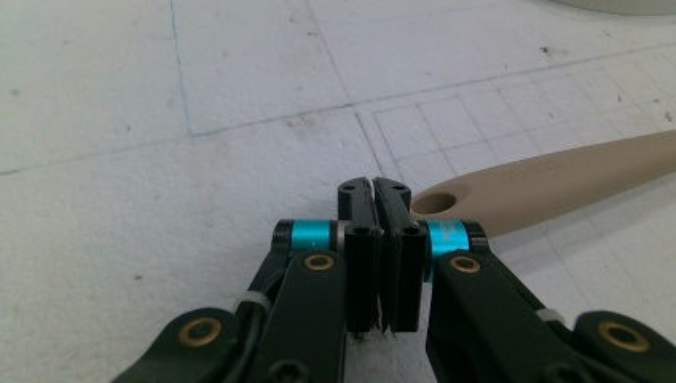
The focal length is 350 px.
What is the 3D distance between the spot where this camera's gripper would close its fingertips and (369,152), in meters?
0.029

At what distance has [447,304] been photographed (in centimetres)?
6.5

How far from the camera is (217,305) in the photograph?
101 mm

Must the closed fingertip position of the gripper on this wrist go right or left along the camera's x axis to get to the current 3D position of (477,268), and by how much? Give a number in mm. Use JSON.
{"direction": "right", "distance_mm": 18}

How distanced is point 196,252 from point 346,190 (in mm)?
52

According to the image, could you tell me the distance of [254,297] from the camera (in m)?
0.066

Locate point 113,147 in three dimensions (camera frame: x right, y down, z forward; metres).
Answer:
(-0.082, -0.016, 0.126)

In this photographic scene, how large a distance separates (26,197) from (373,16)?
0.535 ft

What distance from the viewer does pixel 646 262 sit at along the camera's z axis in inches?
4.60

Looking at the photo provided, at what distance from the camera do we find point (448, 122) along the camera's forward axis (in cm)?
14.3

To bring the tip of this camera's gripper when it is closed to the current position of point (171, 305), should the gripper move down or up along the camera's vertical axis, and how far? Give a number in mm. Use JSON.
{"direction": "down", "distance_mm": 26}

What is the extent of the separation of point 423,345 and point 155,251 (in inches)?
3.32

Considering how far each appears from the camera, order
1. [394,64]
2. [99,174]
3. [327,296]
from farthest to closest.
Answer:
[394,64] > [99,174] > [327,296]

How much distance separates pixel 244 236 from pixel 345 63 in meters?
0.091

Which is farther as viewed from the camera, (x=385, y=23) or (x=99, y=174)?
(x=385, y=23)

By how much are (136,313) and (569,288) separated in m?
0.133

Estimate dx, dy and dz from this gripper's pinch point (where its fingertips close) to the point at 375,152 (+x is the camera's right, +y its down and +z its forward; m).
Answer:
(0.005, -0.022, 0.019)

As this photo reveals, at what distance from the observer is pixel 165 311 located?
0.326 feet

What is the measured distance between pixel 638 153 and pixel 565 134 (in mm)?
39

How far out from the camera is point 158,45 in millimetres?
154

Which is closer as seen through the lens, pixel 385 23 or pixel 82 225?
pixel 82 225

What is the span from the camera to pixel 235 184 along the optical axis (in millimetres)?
121

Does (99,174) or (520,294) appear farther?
(99,174)

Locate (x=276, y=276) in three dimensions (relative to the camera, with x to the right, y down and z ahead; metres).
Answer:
(-0.013, 0.018, 0.073)

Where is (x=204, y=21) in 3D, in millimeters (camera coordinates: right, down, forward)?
(-64, -81, 165)

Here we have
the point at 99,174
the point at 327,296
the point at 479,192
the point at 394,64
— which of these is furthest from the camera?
the point at 394,64

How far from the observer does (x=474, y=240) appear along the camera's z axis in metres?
0.080
